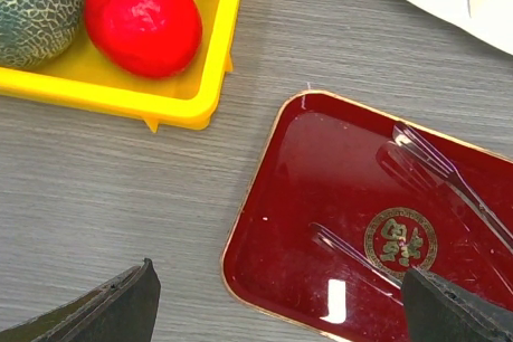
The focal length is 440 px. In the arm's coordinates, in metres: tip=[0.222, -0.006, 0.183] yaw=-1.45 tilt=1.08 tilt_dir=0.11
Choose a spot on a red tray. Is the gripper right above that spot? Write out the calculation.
Red tray: pixel (332, 172)
Spot straight below the gripper: (279, 299)
Error right in the picture ≈ 0.040 m
Error up in the picture ≈ 0.095 m
Picture right, in the arm's axes = (cos(yaw), sin(yaw)) = (cos(-1.45), sin(-1.45)) = (0.121, -0.993)
Picture up, in the arm's axes = (-sin(yaw), cos(yaw)) = (0.993, 0.121)
Move = error right × picture right + error up × picture up = 0.040 × (0.121, -0.993) + 0.095 × (0.993, 0.121) = (0.099, -0.028) m
Target = tip + move = (0.222, -0.006) + (0.099, -0.028) = (0.321, -0.034) m
Length of the move = √(0.099² + (-0.028)²) = 0.103 m
Lined up (within 0.02 m)? 0.103 ≥ 0.02, so no
